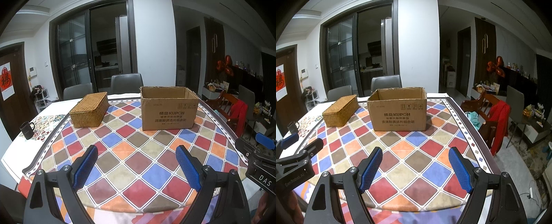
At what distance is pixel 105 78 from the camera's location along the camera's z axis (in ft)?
11.149

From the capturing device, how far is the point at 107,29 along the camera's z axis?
100.87 inches

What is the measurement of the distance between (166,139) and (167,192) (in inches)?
8.45

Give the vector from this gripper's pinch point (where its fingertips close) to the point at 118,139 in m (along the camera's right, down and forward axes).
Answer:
(-0.073, 0.057, 0.286)

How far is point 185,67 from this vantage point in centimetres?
319.5

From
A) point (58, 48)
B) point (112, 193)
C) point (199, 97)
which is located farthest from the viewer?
point (199, 97)

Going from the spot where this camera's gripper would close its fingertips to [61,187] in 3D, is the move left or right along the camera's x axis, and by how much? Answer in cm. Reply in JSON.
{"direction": "left", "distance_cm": 5.1}

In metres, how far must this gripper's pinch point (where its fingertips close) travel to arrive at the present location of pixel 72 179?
0.087

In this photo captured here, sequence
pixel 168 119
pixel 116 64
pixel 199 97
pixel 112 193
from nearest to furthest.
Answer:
1. pixel 112 193
2. pixel 168 119
3. pixel 199 97
4. pixel 116 64

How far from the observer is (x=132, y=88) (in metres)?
1.217

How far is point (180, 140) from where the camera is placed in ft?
1.278

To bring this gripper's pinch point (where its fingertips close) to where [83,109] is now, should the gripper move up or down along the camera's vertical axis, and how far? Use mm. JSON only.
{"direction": "up", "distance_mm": 71}

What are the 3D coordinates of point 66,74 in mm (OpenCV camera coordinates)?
(-1322, -807, 1545)

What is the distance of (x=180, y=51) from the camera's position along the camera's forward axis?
2999 millimetres

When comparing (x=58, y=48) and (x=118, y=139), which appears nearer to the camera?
(x=118, y=139)

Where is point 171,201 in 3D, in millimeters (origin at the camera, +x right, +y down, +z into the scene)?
(88, 217, 198)

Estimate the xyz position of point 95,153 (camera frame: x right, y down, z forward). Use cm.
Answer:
(-4.4, 3.9, 10.3)

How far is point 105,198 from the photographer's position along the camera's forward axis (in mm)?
214

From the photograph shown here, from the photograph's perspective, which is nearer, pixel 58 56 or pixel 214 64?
pixel 58 56

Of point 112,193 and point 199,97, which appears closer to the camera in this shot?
point 112,193

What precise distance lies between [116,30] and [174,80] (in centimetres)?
131.0

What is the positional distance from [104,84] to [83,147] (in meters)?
3.459

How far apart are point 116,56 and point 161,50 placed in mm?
2516

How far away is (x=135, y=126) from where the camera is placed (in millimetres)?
490

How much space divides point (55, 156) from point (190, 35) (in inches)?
159.54

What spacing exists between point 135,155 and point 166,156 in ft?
0.350

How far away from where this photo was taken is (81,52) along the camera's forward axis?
1362 millimetres
